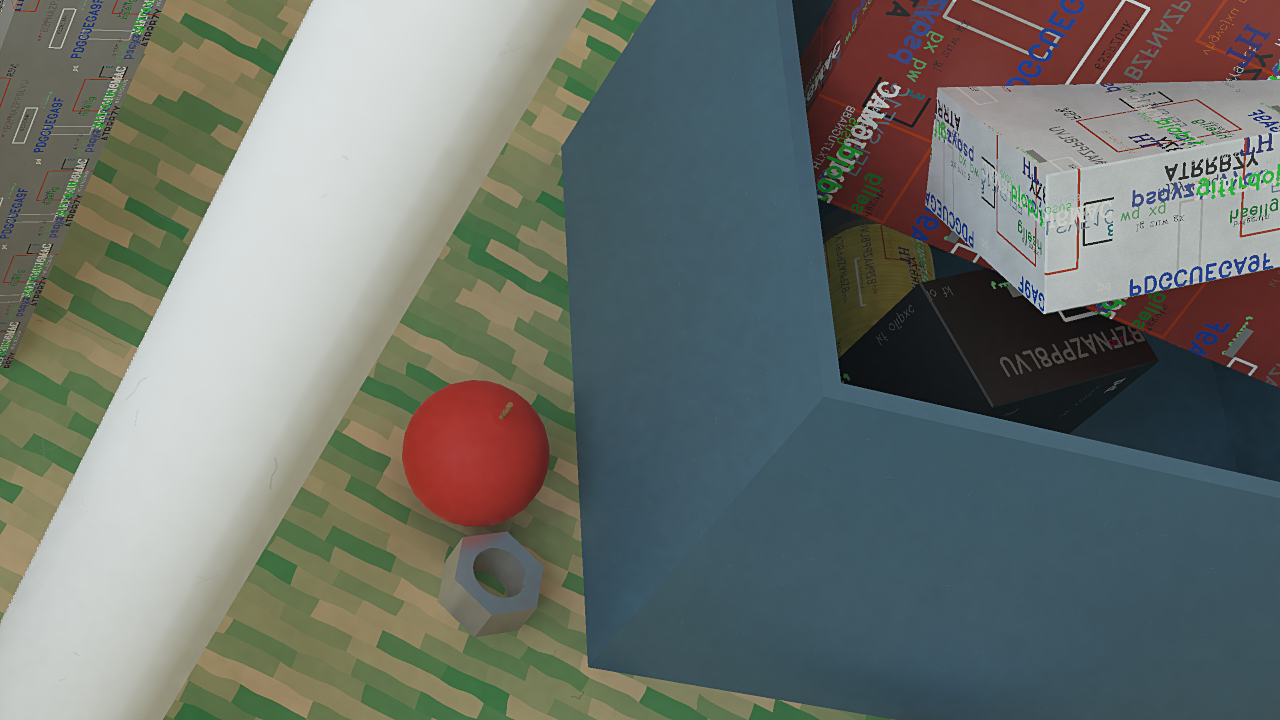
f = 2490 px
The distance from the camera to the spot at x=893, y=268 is one thousand two hundred twenty-four millimetres.
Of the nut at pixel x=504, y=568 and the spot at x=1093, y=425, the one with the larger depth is the spot at x=1093, y=425.
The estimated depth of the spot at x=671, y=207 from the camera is one thousand one hundred ten millimetres.
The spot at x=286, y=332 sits six hundred fifteen millimetres from the camera.
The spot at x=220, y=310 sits six hundred twenty millimetres from the camera.
